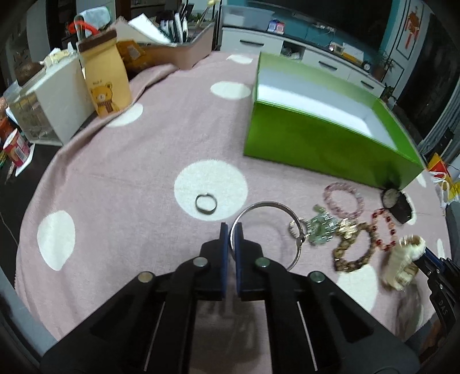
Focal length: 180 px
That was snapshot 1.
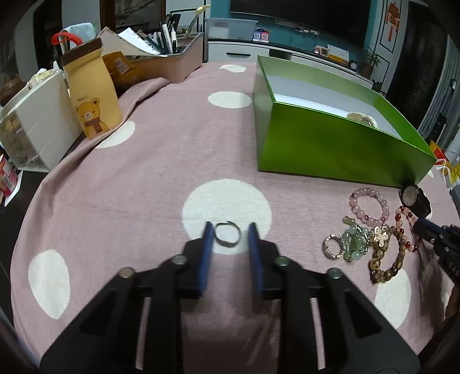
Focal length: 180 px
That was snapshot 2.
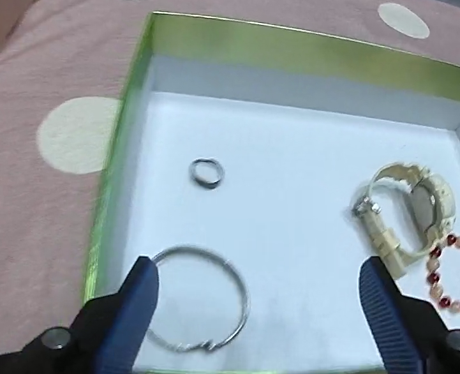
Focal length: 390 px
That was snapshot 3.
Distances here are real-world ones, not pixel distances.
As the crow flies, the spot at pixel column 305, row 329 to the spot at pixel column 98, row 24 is 30.2 cm.
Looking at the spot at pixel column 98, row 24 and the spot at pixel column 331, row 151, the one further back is the spot at pixel column 98, row 24.
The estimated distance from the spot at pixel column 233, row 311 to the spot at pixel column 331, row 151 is 13.9 cm.
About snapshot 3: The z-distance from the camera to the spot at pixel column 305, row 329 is 20.8 cm.
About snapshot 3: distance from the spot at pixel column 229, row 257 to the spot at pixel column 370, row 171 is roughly 12.6 cm
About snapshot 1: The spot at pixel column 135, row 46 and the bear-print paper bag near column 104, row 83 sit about 13.0 cm from each other.
